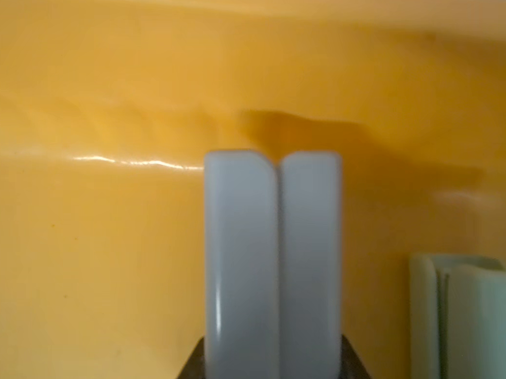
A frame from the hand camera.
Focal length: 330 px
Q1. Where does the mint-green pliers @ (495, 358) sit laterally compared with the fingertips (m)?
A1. 0.054 m to the right.

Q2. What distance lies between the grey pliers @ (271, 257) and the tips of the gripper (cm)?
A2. My estimate: 4.1 cm.

